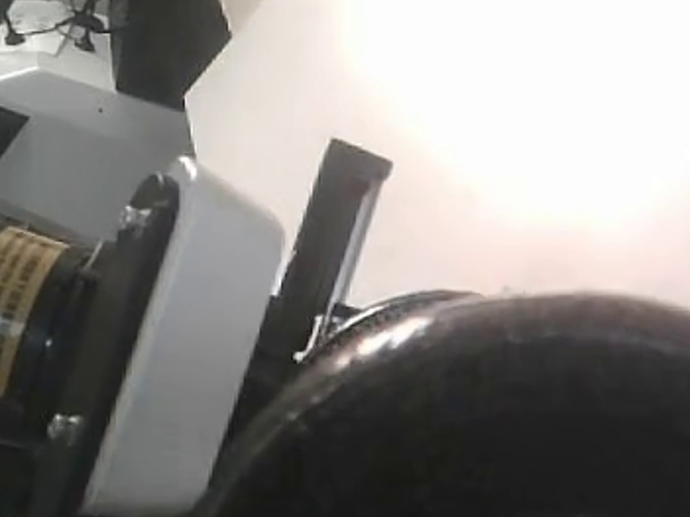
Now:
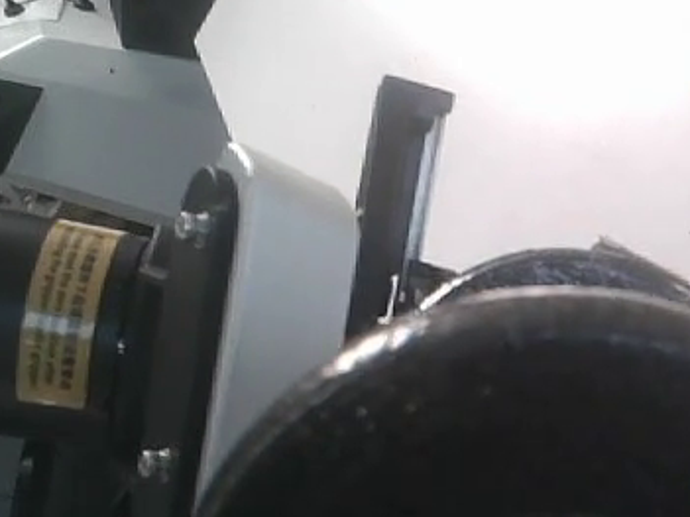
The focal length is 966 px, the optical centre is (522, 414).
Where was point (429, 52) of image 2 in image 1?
[401, 137]
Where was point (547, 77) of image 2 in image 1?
[505, 177]
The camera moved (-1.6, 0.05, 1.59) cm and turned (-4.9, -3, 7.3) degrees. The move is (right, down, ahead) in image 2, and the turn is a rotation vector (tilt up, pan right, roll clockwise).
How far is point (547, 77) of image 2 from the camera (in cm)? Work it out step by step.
Same point in image 1: (505, 177)
Lens distortion: small
With the camera's turn undone = (505, 177) rotated by (4.9, 3, -7.3) degrees = (520, 89)
Shift in x = 520 - 547 = -27 px
Pixels from centre = 520 - 522 = -2 px
Depth = (focal length · move right - pixels from centre · move ahead) / shift = (966 · (-1.6) - (-2) · 1.59) / (-27) = (-1545.6 - (-3.18)) / (-27) = -1542.42 / (-27) = 57.1 cm
